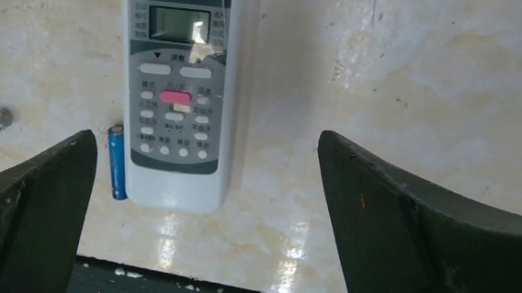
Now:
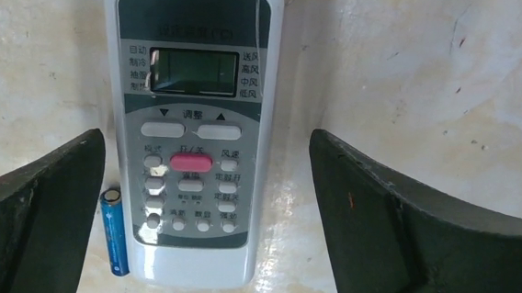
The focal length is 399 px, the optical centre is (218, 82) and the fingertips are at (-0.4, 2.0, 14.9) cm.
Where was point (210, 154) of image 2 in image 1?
[190, 90]
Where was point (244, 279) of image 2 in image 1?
[216, 205]
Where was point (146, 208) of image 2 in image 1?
[141, 135]
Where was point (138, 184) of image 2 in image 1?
[136, 113]
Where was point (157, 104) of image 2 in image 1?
[153, 48]
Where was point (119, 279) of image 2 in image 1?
[119, 207]
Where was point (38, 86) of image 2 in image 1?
[70, 39]
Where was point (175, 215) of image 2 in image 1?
[162, 142]
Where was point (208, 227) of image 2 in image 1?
[186, 153]
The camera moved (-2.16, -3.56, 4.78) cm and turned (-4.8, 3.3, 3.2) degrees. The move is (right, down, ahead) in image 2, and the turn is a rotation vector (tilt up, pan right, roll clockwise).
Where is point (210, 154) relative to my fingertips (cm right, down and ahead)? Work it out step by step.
Same point in image 1: (190, 90)
Lens distortion: small
Without the rotation = (190, 90) rotated by (4.8, -3.3, -3.2) degrees = (166, 59)
Shift in y = 59 - 154 = -95 px
Pixels from centre = 59 - 82 = -23 px
Depth = (focal length * move down - pixels from centre * move ahead) / shift = (399 * (-3.56) - (-23) * 4.78) / (-95) = (-1420.44 - (-109.94)) / (-95) = -1310.5 / (-95) = 13.8 cm
Right of the camera = (x - centre x) * depth / focal length = (210 - 218) * 13.8 / 399 = -0.3 cm
Down from the camera = (y - centre y) * depth / focal length = (154 - 82) * 13.8 / 399 = 2.5 cm
Offset = (right, down, depth) - fingertips = (-0.3, 2.5, 13.8) - (-0.4, 2.0, 14.9) = (0.1, 0.5, -1.1) cm
Would the fingertips close on that exact spot? yes
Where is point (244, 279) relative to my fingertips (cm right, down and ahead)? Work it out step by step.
Same point in image 1: (216, 205)
Lens distortion: small
Without the rotation = (216, 205) rotated by (4.8, -3.3, -3.2) degrees = (199, 170)
Shift in y = 170 - 279 = -109 px
Pixels from centre = 170 - 82 = 88 px
Depth = (focal length * move down - pixels from centre * move ahead) / shift = (399 * (-3.56) - 88 * 4.78) / (-109) = (-1420.44 - 420.64) / (-109) = -1841.08 / (-109) = 16.9 cm
Right of the camera = (x - centre x) * depth / focal length = (244 - 218) * 16.9 / 399 = 1.1 cm
Down from the camera = (y - centre y) * depth / focal length = (279 - 82) * 16.9 / 399 = 8.3 cm
Offset = (right, down, depth) - fingertips = (1.1, 8.3, 16.9) - (-0.4, 2.0, 14.9) = (1.5, 6.3, 2.0) cm
Would the fingertips close on that exact spot? no
